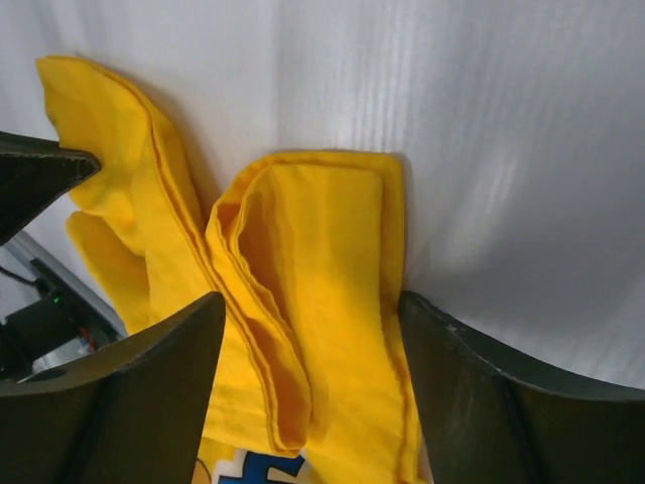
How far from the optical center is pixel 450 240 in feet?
0.393

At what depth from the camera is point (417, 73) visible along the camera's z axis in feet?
0.342

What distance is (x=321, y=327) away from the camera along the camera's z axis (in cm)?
16.7

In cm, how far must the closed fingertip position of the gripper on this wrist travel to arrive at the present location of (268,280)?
3.1

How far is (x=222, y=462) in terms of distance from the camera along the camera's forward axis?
0.869ft

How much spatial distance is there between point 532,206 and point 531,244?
0.036 ft

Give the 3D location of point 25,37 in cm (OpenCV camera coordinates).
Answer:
(-18.8, -13.1, 24.8)

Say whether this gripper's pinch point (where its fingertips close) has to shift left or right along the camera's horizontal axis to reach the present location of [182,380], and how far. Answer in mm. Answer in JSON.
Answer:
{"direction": "left", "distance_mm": 33}

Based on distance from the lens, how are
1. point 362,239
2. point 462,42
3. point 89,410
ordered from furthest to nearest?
point 362,239 > point 462,42 > point 89,410

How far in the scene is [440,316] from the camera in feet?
0.386

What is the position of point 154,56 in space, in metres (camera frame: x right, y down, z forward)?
(-0.074, -0.083, 0.173)

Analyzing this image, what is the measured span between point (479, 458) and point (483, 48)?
0.299 feet

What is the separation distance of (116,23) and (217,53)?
7.1cm

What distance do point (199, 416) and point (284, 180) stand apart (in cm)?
8.4

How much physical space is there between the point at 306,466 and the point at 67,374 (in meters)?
0.207

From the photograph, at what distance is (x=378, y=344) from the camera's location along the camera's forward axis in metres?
0.152

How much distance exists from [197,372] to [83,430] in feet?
0.181

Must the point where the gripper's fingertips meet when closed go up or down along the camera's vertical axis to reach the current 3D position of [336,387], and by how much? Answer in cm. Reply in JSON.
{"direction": "down", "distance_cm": 4.5}

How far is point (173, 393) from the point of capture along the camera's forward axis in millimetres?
97

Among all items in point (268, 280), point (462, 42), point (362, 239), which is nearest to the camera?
point (462, 42)

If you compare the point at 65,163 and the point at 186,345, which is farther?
the point at 65,163

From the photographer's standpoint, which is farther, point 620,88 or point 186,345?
point 186,345

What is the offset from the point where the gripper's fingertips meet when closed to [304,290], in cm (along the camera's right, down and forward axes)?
(-0.4, -0.1, 1.5)

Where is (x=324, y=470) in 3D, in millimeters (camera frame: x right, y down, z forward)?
(1, 125, 219)

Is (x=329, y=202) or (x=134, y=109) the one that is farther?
(x=134, y=109)

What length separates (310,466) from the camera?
235mm

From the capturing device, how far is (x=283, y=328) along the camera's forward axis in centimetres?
17.5
